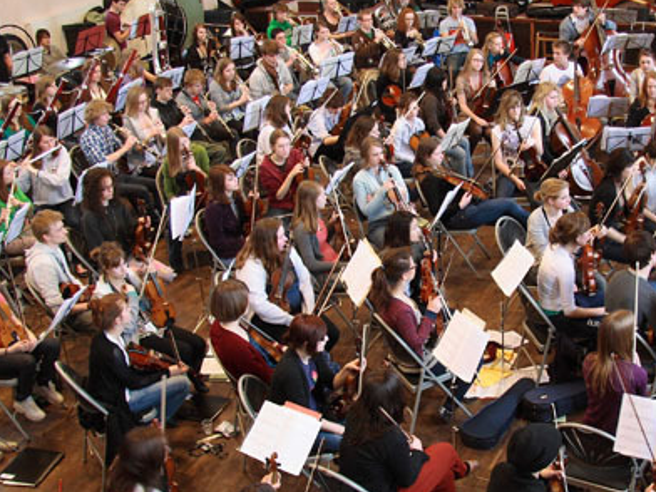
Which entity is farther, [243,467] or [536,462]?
[243,467]

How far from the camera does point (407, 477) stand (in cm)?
451

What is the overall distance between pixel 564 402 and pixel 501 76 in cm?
492

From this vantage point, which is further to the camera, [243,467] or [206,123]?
[206,123]

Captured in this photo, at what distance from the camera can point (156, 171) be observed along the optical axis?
9.18 m

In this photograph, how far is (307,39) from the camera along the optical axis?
11606mm

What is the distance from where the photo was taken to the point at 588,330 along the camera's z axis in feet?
19.2

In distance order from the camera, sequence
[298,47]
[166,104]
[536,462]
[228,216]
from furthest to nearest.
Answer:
1. [298,47]
2. [166,104]
3. [228,216]
4. [536,462]

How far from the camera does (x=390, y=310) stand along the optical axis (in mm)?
5522

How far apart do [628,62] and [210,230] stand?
711 cm

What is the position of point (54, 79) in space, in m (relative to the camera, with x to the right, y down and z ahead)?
(-2.64, -1.62, 10.04)

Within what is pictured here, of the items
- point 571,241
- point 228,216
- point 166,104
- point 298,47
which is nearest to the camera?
point 571,241

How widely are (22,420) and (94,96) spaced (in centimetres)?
386

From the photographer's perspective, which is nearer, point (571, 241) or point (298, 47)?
point (571, 241)

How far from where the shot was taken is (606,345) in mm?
4722

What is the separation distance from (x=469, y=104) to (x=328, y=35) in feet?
8.26

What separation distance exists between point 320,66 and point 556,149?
2.78 m

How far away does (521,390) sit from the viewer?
19.8 feet

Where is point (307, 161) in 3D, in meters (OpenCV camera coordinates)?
(-0.16, -0.67, 8.04)

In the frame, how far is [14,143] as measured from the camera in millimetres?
8355

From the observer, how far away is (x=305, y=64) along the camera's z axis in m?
10.6

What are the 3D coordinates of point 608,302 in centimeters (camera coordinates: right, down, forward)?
(159, 32, 554)

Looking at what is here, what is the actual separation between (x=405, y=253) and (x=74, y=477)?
7.75ft
